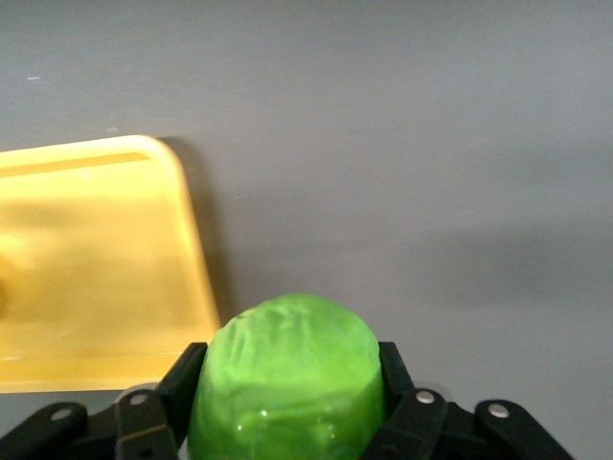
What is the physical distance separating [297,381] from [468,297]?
289mm

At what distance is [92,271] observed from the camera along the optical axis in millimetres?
389

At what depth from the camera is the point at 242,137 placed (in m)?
0.33

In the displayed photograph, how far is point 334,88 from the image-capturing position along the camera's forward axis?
1.012 feet

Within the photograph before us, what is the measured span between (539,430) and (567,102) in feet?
0.96

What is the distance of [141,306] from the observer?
396 mm

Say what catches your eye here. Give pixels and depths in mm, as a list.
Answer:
- green apple (284, 379): 115 mm

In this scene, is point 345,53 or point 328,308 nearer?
point 328,308

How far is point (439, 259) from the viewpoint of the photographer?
1.136 feet

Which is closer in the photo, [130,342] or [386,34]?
[386,34]

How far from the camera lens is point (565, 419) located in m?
0.39

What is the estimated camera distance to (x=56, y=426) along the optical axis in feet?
0.32

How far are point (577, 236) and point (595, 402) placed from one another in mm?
189

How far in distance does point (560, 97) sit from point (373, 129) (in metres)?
0.15

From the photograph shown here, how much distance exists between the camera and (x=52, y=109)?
0.34 meters

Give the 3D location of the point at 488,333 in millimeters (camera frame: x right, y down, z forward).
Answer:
(178, 102, 366)

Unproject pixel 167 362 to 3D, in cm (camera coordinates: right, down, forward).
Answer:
(-15.5, 14.4, 40.3)

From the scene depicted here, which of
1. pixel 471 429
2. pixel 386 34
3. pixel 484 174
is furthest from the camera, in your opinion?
pixel 484 174
